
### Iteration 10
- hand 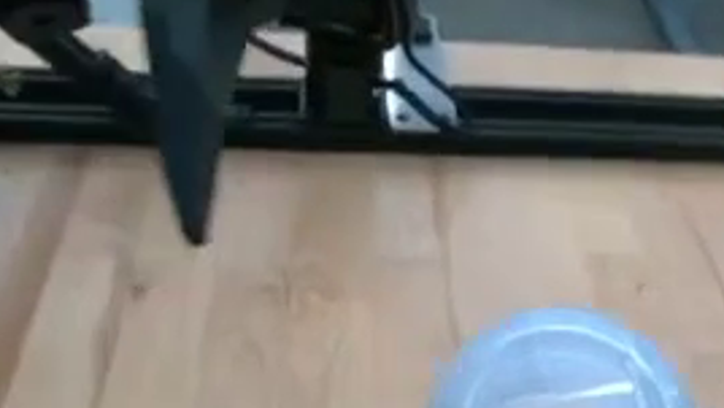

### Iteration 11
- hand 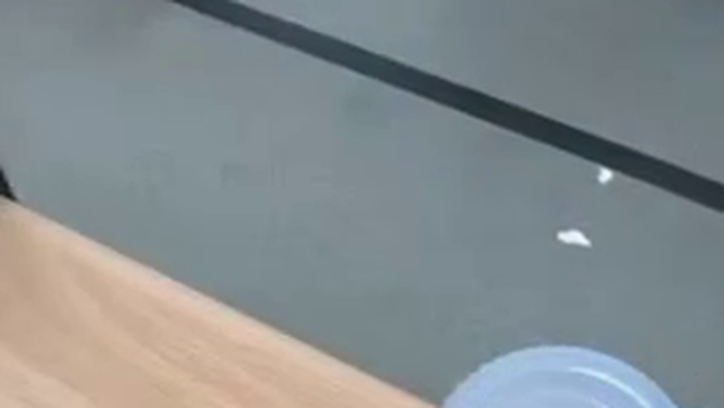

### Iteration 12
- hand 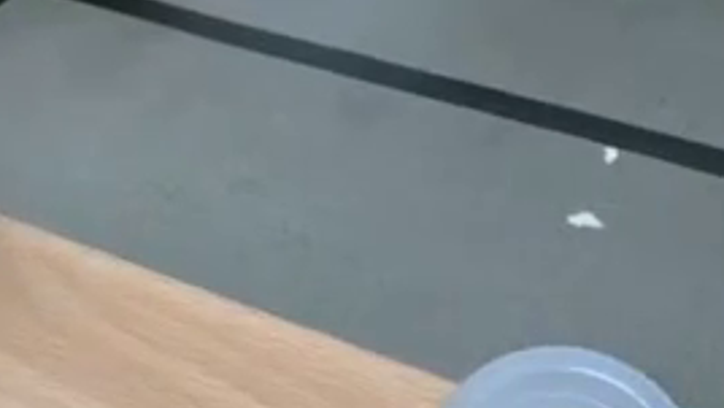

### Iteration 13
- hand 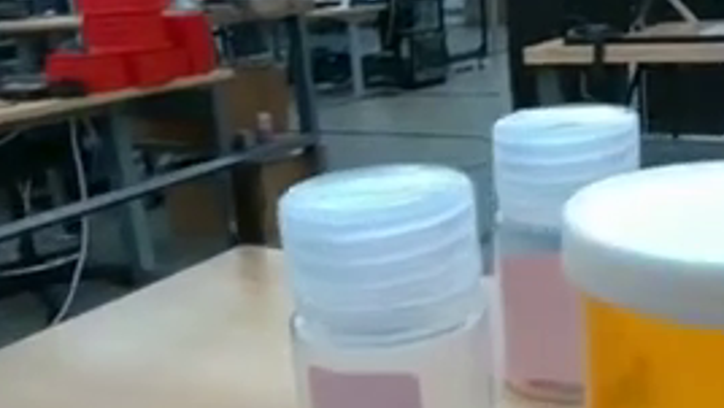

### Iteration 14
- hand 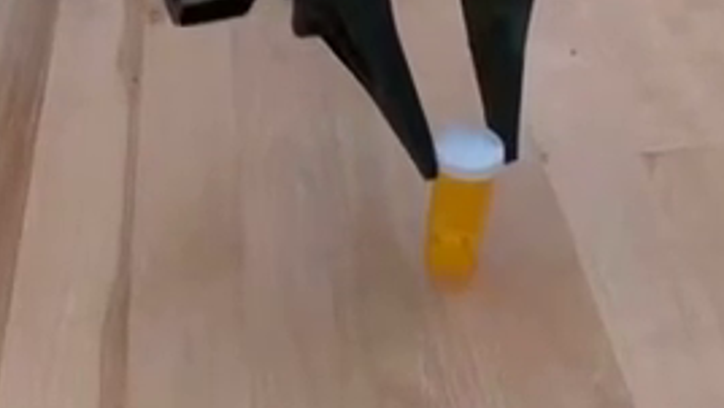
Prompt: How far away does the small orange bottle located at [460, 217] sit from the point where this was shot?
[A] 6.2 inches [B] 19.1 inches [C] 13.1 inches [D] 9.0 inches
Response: C

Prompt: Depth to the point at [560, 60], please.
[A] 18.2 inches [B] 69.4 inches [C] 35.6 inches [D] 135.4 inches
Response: A

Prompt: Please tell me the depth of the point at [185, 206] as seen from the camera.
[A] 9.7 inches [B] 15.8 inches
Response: B

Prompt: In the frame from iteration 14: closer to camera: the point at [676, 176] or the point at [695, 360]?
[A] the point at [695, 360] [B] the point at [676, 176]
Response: A

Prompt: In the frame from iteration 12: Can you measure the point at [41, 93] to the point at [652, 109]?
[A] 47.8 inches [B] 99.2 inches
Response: A

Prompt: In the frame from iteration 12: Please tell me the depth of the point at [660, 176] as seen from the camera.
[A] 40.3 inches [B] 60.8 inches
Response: B

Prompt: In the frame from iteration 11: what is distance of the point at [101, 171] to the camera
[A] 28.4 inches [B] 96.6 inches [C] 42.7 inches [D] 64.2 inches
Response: D

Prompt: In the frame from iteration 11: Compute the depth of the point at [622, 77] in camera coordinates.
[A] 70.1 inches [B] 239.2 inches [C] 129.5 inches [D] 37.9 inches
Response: A

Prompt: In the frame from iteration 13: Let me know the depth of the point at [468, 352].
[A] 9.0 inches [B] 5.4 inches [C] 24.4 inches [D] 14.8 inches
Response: B

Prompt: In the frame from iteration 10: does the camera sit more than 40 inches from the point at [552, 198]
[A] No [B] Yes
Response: A

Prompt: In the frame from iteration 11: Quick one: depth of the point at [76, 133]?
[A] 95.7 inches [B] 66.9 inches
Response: B

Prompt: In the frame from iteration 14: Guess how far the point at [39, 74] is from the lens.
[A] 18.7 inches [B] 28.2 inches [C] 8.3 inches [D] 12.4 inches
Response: A

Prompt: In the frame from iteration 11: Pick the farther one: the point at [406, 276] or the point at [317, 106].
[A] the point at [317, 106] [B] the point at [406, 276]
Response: A

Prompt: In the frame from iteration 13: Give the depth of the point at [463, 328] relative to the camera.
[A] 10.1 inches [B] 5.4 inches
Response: B

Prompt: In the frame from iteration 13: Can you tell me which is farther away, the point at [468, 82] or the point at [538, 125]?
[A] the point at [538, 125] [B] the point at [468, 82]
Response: B

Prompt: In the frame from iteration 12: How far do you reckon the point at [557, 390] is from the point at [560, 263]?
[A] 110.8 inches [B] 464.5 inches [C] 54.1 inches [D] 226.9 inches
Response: C

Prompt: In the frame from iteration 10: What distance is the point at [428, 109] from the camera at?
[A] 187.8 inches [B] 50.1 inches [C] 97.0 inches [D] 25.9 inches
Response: D

